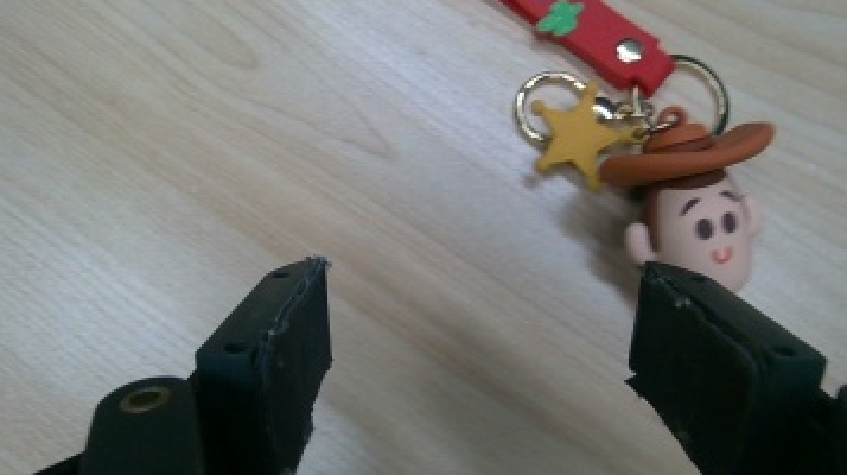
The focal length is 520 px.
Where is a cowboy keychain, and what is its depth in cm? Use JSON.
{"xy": [691, 233], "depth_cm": 12.3}
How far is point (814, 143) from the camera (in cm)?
15.2
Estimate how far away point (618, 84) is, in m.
0.151
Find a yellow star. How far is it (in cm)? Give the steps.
Position in the image: (584, 136)
Edges: (538, 169), (599, 119)
Span in the image = √((599 - 538)² + (169 - 119)²) = 79 px
Actual span ≈ 2.3 cm
Depth = focal length · actual span / span in the image = 520 · 2.3 / 79 = 15.1 cm
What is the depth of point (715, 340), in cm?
7.4
